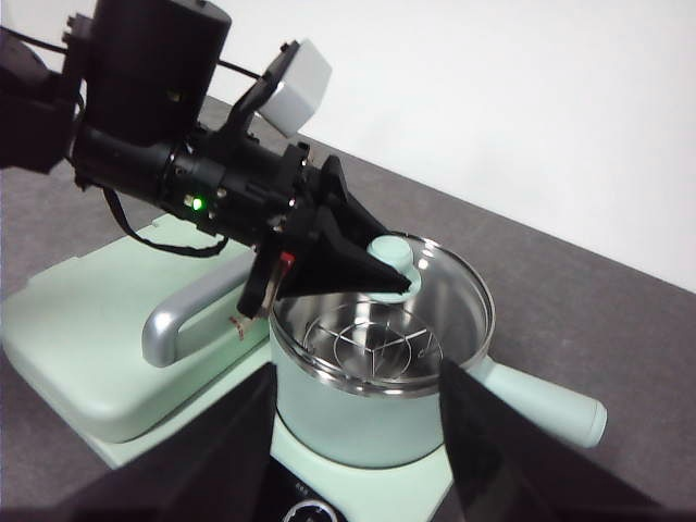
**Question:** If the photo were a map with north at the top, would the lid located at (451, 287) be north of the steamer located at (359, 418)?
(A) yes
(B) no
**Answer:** (A)

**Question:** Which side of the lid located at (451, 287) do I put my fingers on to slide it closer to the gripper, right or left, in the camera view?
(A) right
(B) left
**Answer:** (A)

